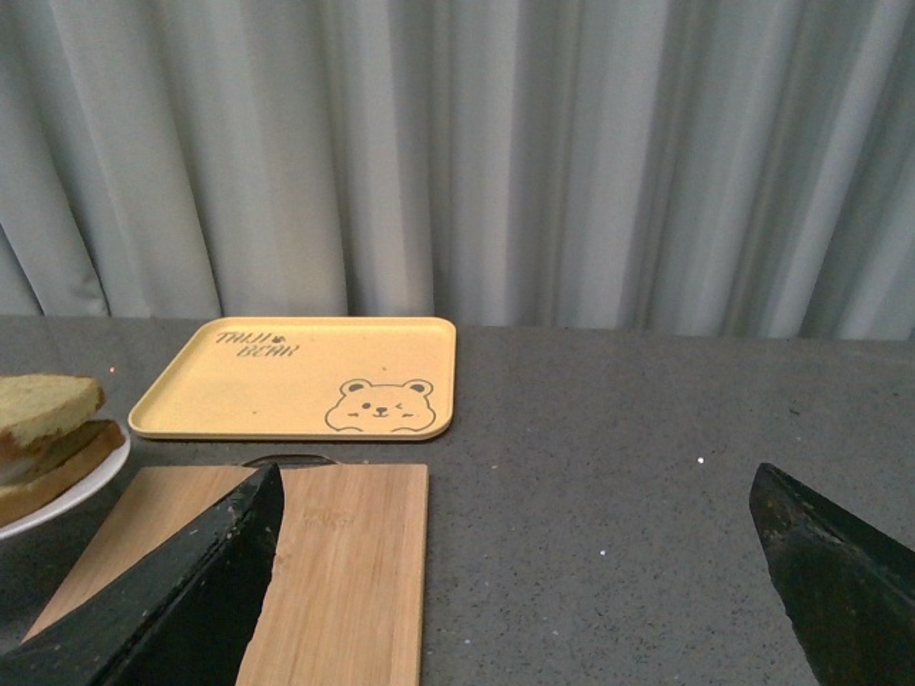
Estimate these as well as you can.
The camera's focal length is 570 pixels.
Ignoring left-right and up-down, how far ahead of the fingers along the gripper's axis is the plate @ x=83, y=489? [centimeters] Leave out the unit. 18.8
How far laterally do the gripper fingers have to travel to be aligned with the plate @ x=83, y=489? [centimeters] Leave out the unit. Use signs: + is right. -24.6
